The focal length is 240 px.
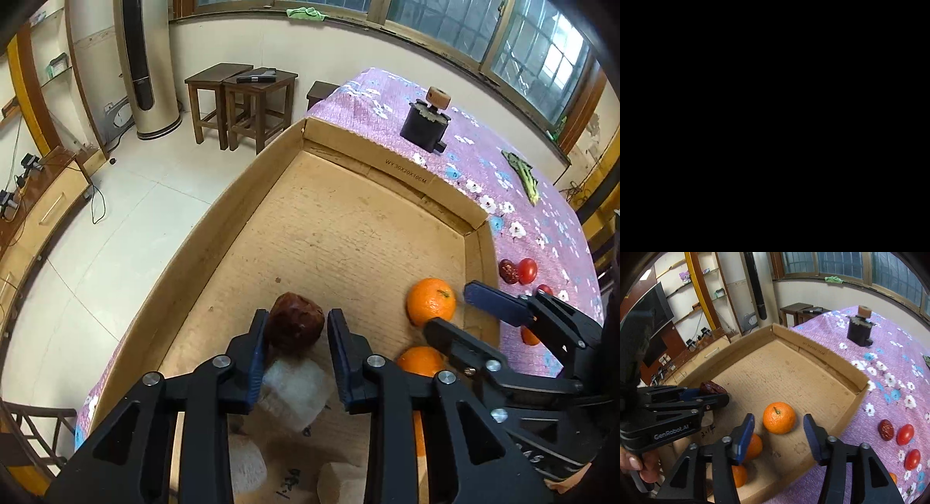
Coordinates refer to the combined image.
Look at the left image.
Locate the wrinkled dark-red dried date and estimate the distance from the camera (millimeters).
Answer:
(295, 324), 99 millimeters

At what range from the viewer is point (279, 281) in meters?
0.148

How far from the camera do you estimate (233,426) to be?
0.329 ft

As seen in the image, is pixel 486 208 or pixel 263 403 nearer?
pixel 263 403

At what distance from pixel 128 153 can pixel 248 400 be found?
6.178 feet

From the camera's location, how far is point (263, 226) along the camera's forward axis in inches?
6.53

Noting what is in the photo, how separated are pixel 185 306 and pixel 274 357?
2.26 inches

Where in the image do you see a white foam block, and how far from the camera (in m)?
(299,392), 0.110 m

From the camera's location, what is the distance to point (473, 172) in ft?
0.939

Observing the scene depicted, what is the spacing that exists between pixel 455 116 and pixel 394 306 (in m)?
0.552

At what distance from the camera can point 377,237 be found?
7.11 inches

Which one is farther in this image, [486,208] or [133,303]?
[133,303]

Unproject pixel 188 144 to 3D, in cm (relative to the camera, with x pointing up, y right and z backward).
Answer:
(73.7, -73.3, -135.6)

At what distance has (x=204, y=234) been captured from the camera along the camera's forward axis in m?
0.122

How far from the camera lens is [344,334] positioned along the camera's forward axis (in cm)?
9.4

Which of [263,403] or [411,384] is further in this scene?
[263,403]

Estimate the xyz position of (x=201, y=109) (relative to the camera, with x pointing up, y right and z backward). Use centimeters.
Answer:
(104.9, -70.4, -140.4)

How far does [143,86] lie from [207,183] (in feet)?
2.934

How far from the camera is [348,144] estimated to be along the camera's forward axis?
193 millimetres
